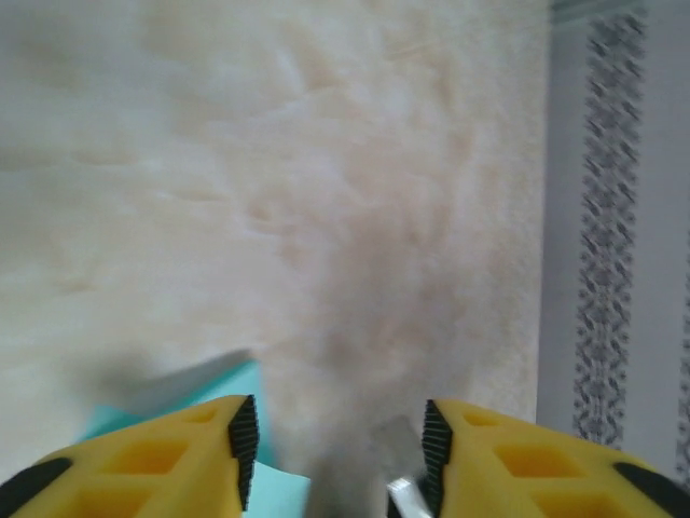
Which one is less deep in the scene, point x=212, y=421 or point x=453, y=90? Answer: Point x=212, y=421
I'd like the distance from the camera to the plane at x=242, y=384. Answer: 7.9 inches
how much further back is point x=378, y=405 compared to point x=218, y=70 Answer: 4.5 inches
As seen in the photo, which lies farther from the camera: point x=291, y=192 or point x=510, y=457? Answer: Point x=291, y=192
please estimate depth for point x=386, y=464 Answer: 7.9 inches
